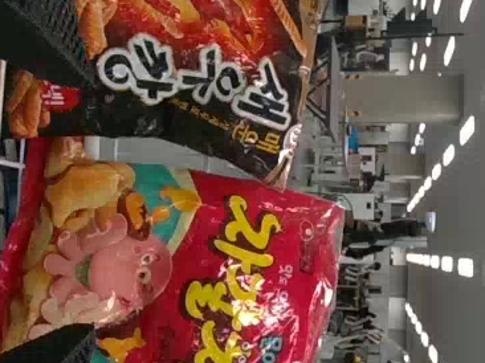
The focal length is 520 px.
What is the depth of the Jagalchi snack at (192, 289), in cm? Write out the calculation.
Actual span ≈ 22.0 cm
Endpoints: (10, 242), (324, 323)
Apparent span = sqrt((324 - 10)^2 + (323 - 242)^2) = 324 px
Distance = focal length * actual span / apparent span = 520 * 22.0 / 324 = 35.3 cm
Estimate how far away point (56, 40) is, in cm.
13.9
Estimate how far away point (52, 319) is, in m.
0.314
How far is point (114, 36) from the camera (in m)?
0.328
